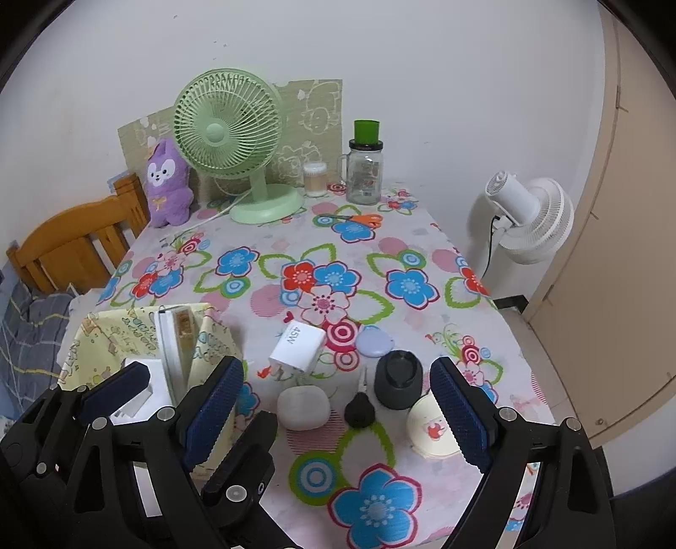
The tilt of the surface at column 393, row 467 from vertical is 90 deg.
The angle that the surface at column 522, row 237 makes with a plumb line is 25 deg.
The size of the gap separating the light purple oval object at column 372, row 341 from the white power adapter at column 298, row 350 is 4 cm.
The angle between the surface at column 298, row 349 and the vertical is 89 deg.
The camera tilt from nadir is 48 deg.
